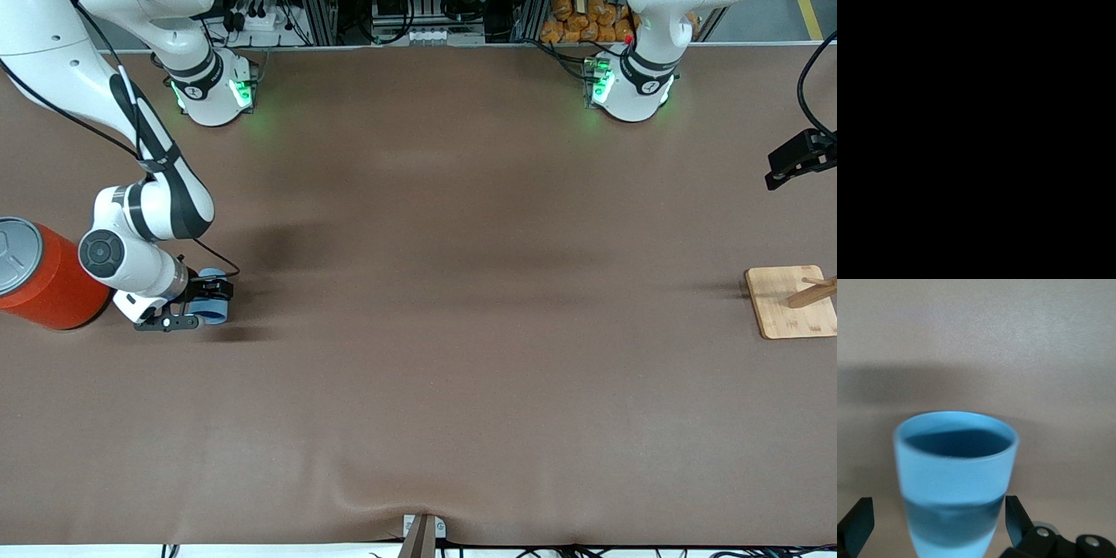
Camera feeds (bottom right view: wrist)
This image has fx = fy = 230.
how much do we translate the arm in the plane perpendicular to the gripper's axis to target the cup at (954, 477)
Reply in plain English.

For a straight-on approach to the cup at (954, 477), shift the end effector 0.4 in to the right and 1.3 in up.

